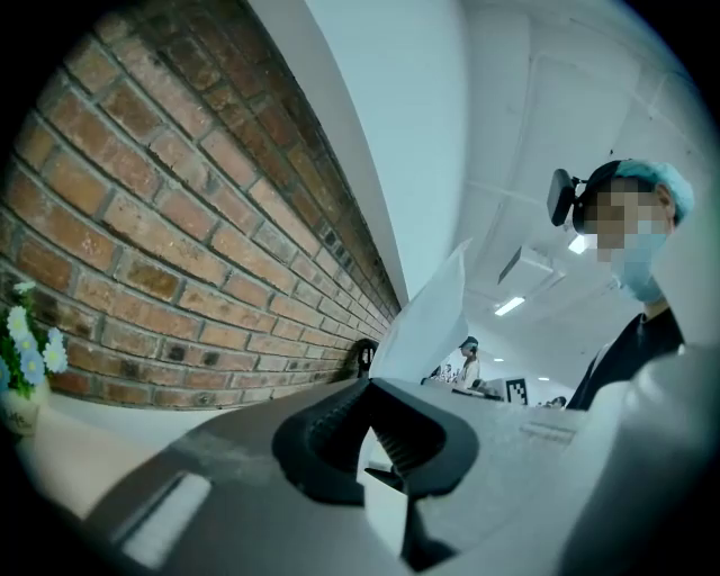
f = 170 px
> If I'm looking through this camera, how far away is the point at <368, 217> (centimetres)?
49.0 cm
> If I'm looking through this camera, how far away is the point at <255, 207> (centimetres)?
27.7 cm
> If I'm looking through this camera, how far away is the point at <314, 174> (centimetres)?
35.1 cm
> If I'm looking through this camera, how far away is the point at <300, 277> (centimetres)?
44.6 cm
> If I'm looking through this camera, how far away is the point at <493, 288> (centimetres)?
306.0 cm
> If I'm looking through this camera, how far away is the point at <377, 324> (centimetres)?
114.7 cm
